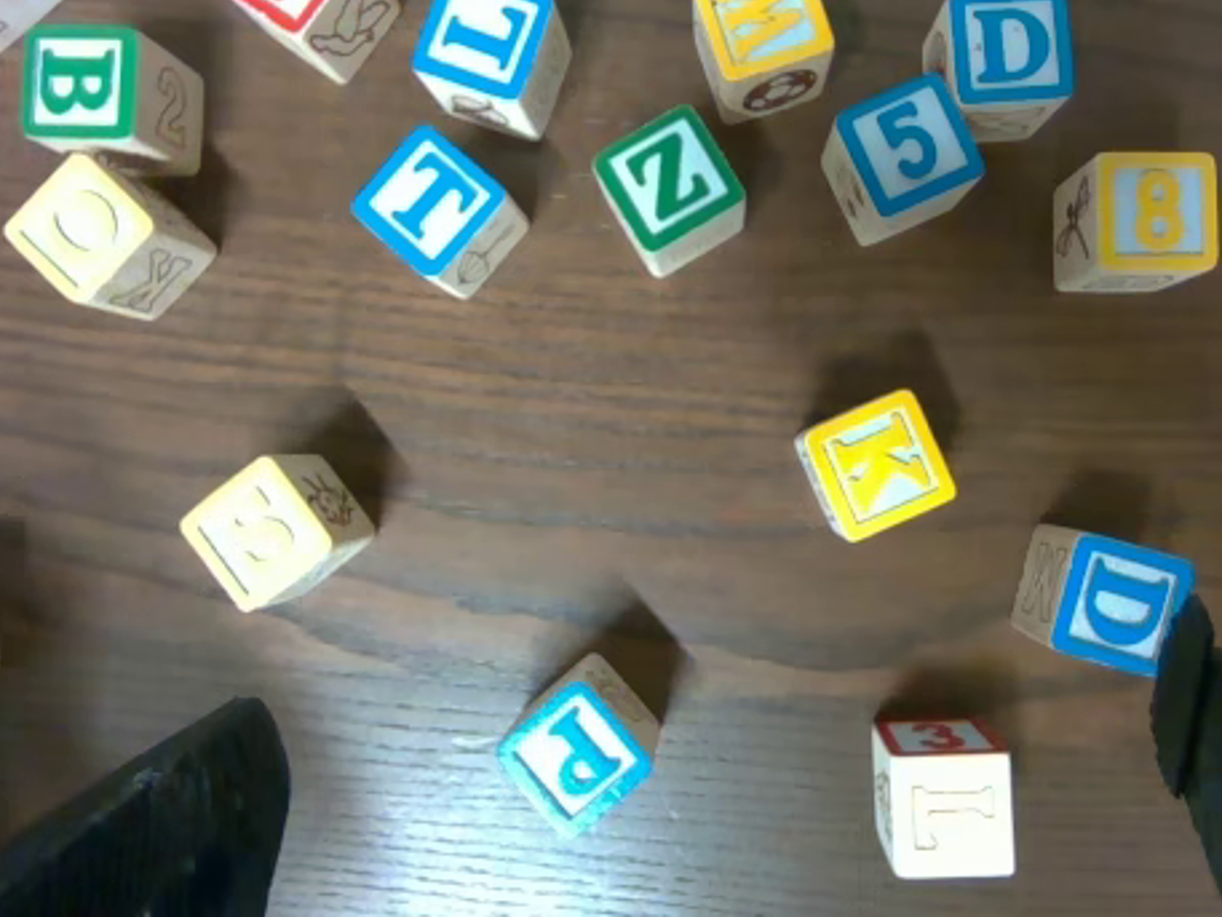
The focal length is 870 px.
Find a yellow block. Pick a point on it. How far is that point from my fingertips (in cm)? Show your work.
Where the fingertips would meet: pixel (697, 751), depth: about 9.5 cm
Yellow block: pixel (873, 458), depth: about 21.7 cm
Forward = object depth - fingertip depth = 21.7 - 9.5 = 12.2 cm
Right of the fingertips: about 4.3 cm
Down from the fingertips: about -2.8 cm
Distance = sqrt(forward^2 + right^2 + down^2) = sqrt(12.2^2 + 4.3^2 + (-2.8)^2) = 13.2 cm
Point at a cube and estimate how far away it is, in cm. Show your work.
Pixel: (276, 528)
Edges: (236, 474), (317, 581)
Size in pixels = sqrt((317 - 236)^2 + (581 - 474)^2) = 134 px
True size: about 3.4 cm
Distance from the camera = focal length * true size / size in pixels = 870 * 3.4 / 134 = 22.1 cm
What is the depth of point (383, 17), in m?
0.248
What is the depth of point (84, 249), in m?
0.223
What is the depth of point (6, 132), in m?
0.255
